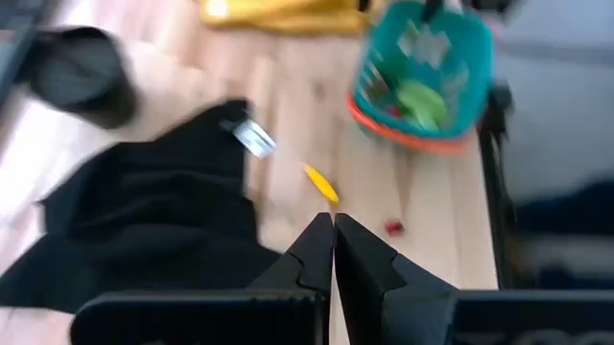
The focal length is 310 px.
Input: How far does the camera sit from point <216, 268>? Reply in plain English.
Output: In camera coordinates, point <216, 268> has a depth of 38.2 cm.
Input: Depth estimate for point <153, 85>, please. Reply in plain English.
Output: From the lens, point <153, 85> is about 49.2 cm away.
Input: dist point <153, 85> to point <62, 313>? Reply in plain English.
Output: Point <62, 313> lies at a distance from point <153, 85> of about 33.8 cm.
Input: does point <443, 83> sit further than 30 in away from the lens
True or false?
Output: False
